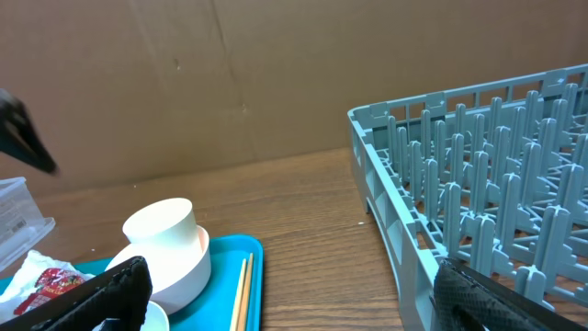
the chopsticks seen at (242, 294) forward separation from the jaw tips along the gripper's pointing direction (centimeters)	14.9
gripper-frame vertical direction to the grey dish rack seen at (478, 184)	down
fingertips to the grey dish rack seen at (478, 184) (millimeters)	313
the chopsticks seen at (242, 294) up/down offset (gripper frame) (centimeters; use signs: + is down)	17.7
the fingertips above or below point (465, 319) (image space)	above
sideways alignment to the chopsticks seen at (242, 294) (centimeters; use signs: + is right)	-5.2
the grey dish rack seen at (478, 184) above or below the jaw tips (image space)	above
